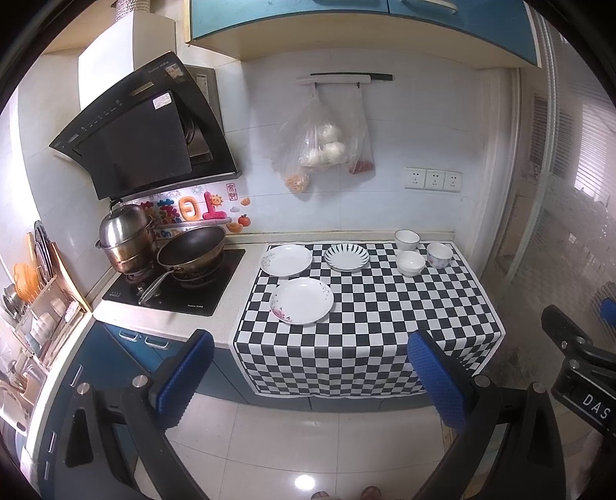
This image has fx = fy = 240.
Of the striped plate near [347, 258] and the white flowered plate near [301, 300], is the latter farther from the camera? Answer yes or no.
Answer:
No
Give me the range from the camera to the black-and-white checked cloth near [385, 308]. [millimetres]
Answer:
778mm
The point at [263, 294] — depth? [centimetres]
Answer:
87.9cm
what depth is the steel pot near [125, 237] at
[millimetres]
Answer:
844mm
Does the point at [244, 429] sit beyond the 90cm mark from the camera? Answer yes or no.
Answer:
Yes
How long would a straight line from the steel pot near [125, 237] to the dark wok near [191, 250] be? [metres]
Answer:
0.345m
